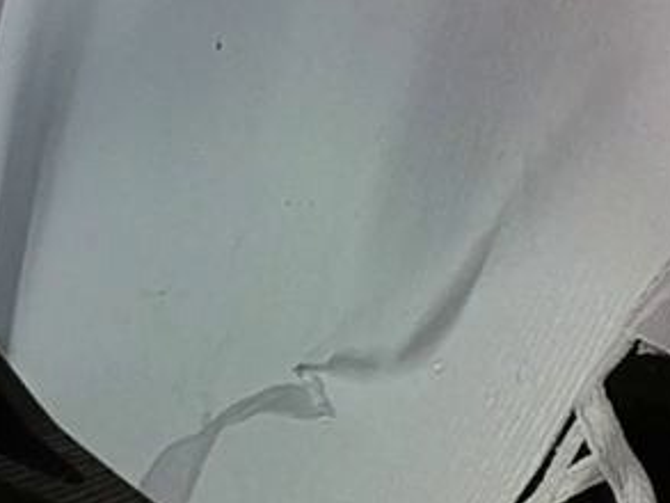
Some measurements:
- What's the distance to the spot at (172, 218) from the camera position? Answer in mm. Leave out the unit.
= 359
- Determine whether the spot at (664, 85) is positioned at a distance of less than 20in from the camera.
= yes
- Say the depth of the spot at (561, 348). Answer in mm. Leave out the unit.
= 204
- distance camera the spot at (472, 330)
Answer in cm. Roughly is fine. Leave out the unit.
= 23
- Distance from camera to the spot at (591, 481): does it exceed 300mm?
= no
